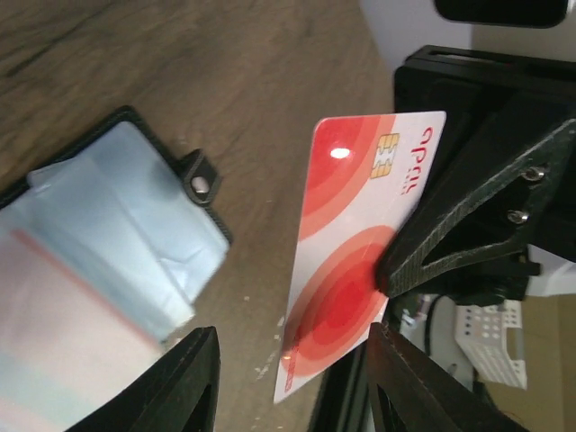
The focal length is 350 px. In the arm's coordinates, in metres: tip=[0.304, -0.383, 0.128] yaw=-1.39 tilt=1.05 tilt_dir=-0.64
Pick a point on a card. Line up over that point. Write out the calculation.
Card: at (371, 161)
Where the gripper would land: (287, 346)
Error right in the picture ≈ -0.004 m
Error up in the picture ≈ 0.045 m
Picture right, in the arm's axes = (cos(yaw), sin(yaw)) = (cos(-1.39), sin(-1.39)) = (0.180, -0.984)
Picture up, in the arm's axes = (-sin(yaw), cos(yaw)) = (0.984, 0.180)
Move = error right * picture right + error up * picture up = -0.004 * (0.180, -0.984) + 0.045 * (0.984, 0.180) = (0.044, 0.012) m
Goal = tip + move = (0.304, -0.383) + (0.044, 0.012) = (0.348, -0.371) m
Length of the move = sqrt(0.044^2 + 0.012^2) = 0.046 m
Lined up to begin with (within 0.02 m)? 0.046 >= 0.02, so no
